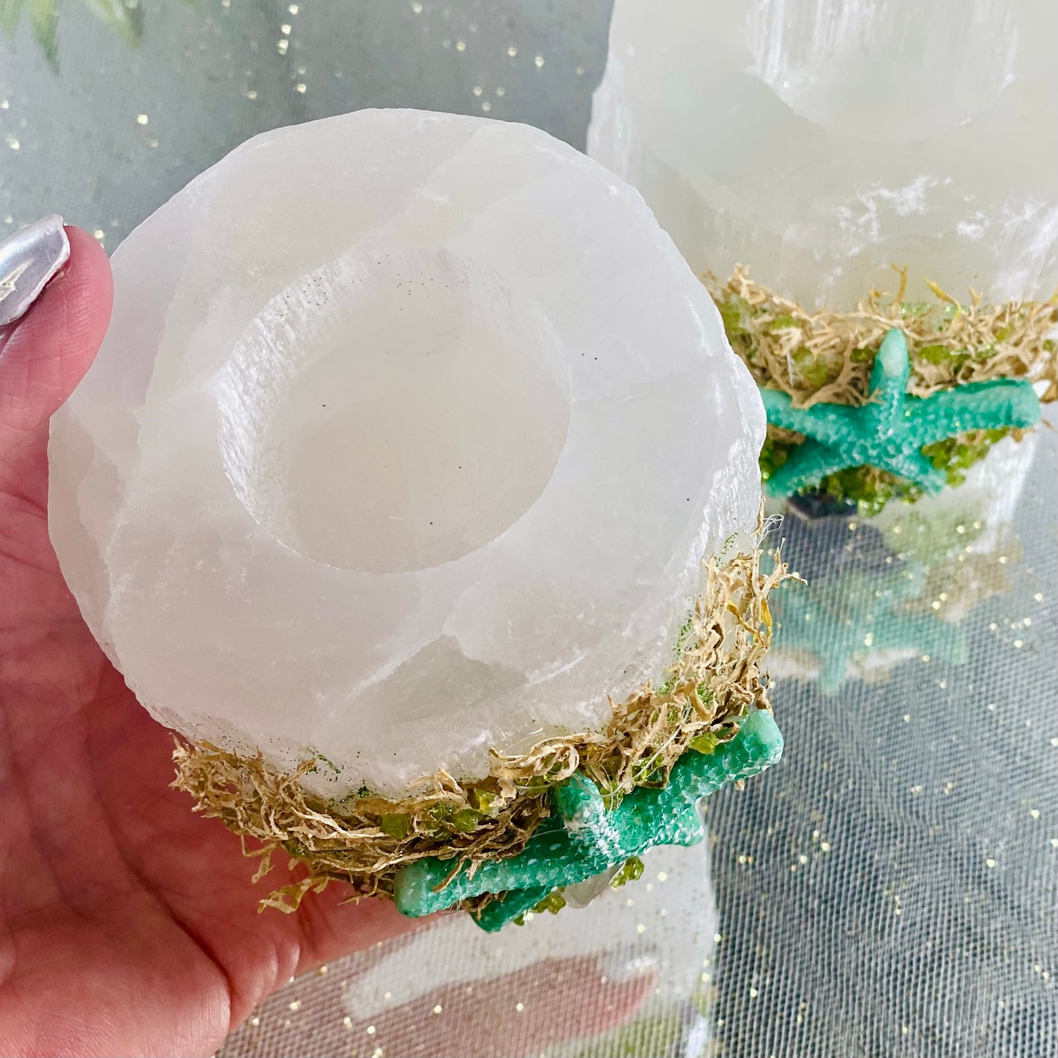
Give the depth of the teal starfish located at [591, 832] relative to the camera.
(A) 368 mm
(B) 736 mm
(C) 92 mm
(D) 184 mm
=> D
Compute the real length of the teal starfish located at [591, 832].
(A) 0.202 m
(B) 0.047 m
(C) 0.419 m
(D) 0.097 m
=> B
